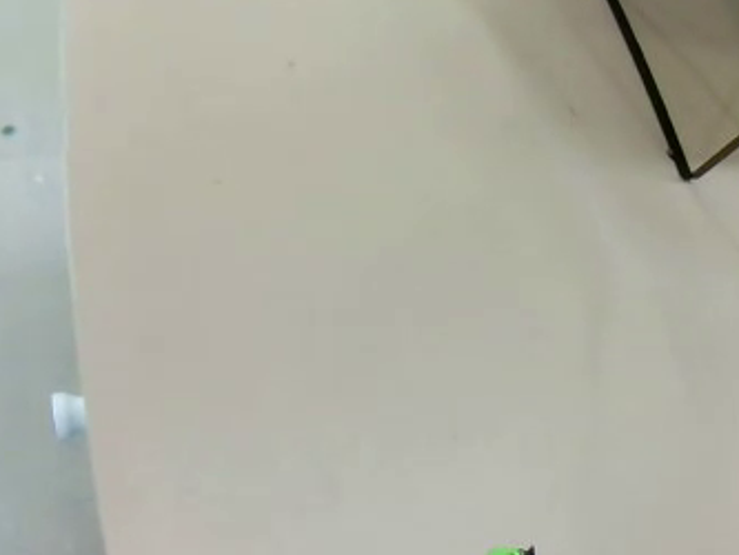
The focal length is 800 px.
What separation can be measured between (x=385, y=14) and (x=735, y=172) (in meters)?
0.318

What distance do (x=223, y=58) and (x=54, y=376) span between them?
749mm

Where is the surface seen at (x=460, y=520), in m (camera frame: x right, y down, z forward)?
(0.048, 0.131, 0.415)

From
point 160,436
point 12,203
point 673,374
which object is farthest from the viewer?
point 12,203

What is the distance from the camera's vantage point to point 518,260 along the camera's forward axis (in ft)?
1.659

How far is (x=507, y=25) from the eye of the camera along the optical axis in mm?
597

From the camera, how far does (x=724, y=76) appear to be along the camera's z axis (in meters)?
0.675

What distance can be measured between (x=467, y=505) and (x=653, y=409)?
0.524 ft

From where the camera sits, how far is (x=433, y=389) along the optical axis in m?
0.444

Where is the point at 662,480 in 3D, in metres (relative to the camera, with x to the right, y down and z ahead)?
(0.186, 0.127, 0.474)

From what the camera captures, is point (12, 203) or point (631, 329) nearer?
point (631, 329)

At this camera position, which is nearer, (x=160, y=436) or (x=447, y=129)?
(x=160, y=436)

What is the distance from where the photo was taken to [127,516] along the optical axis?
34.2 centimetres

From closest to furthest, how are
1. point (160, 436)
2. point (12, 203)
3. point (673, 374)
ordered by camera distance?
point (160, 436) < point (673, 374) < point (12, 203)

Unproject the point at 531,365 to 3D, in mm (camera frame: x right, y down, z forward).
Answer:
(98, 52, 475)

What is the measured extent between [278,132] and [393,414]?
0.607ft

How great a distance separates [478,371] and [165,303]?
0.182 meters

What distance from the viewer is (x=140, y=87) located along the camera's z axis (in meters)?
0.453

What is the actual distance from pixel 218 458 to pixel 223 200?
0.489 ft

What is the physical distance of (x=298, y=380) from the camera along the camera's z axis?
421 mm

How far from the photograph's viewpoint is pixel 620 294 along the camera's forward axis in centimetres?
52.7

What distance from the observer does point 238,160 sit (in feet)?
1.516

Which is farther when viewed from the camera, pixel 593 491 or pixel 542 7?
pixel 542 7
